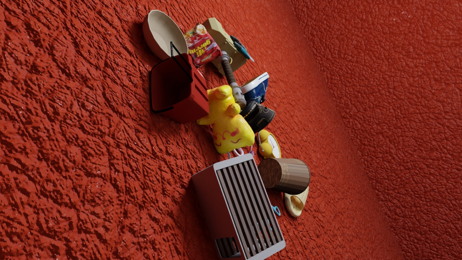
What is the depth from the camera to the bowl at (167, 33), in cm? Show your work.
Opposite edges: (151, 10), (170, 56)
True size parallel to the image plane ≈ 13.6 cm
Size in the image = √((170 - 151)² + (56 - 10)²) = 50 px
Focal length ≈ 330 px
Distance from the camera = focal length × true size / size in the image = 330 × 13.6 / 50 = 89.8 cm
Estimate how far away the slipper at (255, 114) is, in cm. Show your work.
Opposite edges: (244, 107), (268, 124)
True size parallel to the image plane ≈ 9.4 cm
Size in the image = √((268 - 244)² + (124 - 107)²) = 29 px
Distance from the camera = focal length × true size / size in the image = 330 × 9.4 / 29 = 107.0 cm
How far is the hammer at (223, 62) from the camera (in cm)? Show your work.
Opposite edges: (208, 18), (243, 108)
True size parallel to the image plane ≈ 30.5 cm
Size in the image = √((243 - 208)² + (108 - 18)²) = 97 px
Distance from the camera = focal length × true size / size in the image = 330 × 30.5 / 97 = 103.8 cm
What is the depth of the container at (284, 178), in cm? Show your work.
Opposite edges: (259, 174), (310, 174)
True size parallel to the image plane ≈ 17.4 cm
Size in the image = 310 - 259 = 51 px
Distance from the camera = focal length × true size / size in the image = 330 × 17.4 / 51 = 112.6 cm
